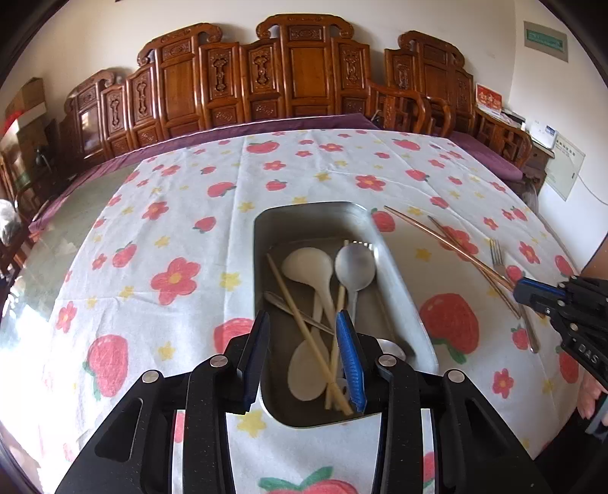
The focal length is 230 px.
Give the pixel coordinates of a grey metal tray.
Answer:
[391,284]

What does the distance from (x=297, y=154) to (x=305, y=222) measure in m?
0.271

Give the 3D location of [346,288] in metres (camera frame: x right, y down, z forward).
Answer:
(0.043, 0.030, 0.230)

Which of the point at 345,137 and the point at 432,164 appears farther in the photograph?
the point at 345,137

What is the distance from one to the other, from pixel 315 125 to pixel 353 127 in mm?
175

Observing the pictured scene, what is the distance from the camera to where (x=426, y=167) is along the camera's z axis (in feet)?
1.470

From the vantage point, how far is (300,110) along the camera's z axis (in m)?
1.064

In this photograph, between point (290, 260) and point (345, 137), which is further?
point (345, 137)

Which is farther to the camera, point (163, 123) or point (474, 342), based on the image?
point (163, 123)

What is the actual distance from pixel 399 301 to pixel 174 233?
30.9cm

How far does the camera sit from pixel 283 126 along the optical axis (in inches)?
37.39

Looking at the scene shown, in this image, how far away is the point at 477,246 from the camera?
0.283 metres

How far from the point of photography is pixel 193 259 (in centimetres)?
27.2

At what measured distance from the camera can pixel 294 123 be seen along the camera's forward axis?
0.977m

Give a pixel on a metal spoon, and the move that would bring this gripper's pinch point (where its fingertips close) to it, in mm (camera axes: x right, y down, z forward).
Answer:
[355, 266], offset (52, -27, 98)

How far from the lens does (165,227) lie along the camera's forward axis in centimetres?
31.8

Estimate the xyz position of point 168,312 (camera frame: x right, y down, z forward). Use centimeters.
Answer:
(-14.9, 5.9, 22.2)

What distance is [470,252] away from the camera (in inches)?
10.80

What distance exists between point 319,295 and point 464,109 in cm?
170.7
